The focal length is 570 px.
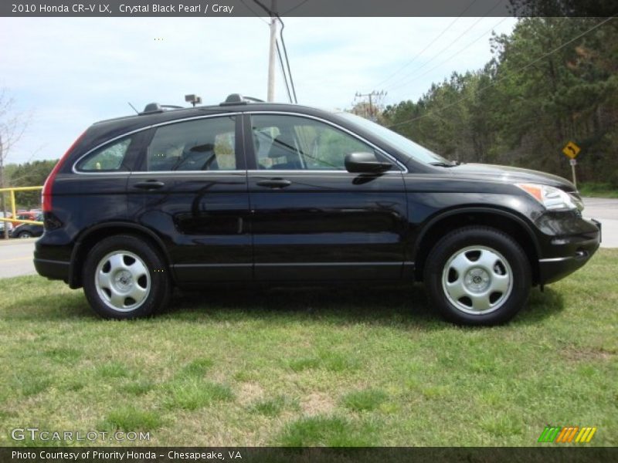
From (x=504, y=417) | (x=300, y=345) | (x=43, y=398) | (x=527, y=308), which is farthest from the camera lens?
(x=527, y=308)

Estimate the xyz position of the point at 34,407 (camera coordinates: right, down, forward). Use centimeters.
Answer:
(-151, 96, 315)

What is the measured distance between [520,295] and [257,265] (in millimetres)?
2027

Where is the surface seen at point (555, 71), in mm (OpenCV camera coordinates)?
(18955, -12310, 44094)

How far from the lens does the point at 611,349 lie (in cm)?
364

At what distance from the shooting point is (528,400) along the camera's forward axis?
2.96m

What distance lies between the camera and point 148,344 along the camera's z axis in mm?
4164

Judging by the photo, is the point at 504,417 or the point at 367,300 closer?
the point at 504,417

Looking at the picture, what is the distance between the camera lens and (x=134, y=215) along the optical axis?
479cm

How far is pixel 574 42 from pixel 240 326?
42.8m

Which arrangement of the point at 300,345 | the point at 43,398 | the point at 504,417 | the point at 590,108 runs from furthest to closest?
the point at 590,108 → the point at 300,345 → the point at 43,398 → the point at 504,417

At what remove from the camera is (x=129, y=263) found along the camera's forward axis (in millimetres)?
4867

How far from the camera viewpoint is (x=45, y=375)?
3604 mm

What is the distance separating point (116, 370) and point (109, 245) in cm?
152

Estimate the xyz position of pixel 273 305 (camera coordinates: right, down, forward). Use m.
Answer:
(-0.33, 0.67, 5.25)

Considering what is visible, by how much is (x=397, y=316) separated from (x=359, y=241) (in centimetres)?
70

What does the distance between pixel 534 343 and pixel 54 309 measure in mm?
4300

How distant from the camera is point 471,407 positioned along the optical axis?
2926 mm

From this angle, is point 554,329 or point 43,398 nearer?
point 43,398

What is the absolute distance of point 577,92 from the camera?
39125 mm

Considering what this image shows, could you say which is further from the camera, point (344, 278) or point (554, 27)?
point (554, 27)

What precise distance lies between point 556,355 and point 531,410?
0.89 metres

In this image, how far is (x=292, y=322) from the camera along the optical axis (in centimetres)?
461
